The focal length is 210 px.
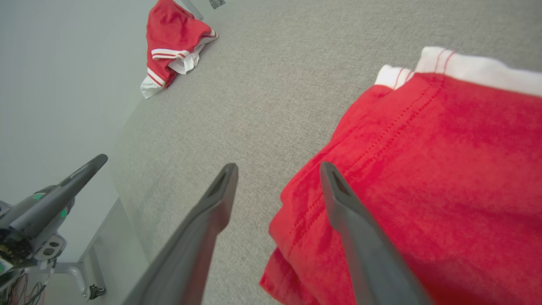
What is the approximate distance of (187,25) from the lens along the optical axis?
1.138 feet

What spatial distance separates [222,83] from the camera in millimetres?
275

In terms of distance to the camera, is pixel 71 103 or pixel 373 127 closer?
pixel 373 127

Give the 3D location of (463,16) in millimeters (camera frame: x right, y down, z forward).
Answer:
(148, -103, 152)

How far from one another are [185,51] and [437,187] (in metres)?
0.361

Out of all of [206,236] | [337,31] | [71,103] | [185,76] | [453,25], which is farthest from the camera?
[71,103]

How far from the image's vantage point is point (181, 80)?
34.7cm

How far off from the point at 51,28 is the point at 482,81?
86.3 cm

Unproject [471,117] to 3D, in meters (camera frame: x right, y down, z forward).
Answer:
(0.118, -0.020, 0.119)

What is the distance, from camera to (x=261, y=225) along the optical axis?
0.163 m

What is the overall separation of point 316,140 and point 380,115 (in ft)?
0.157

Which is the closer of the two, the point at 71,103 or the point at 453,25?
the point at 453,25

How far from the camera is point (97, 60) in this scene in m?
0.607

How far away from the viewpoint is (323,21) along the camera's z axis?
0.228 m

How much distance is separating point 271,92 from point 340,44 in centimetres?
8.0

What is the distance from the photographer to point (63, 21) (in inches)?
20.82

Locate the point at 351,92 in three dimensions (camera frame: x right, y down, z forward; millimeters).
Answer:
(66, -47, 169)

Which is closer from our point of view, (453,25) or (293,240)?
(293,240)

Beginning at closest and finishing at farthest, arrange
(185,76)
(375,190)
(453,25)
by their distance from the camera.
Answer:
(375,190), (453,25), (185,76)

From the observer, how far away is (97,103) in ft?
2.102

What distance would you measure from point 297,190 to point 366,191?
0.043m

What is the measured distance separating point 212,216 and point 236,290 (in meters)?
0.111

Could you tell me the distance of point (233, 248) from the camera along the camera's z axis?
170mm
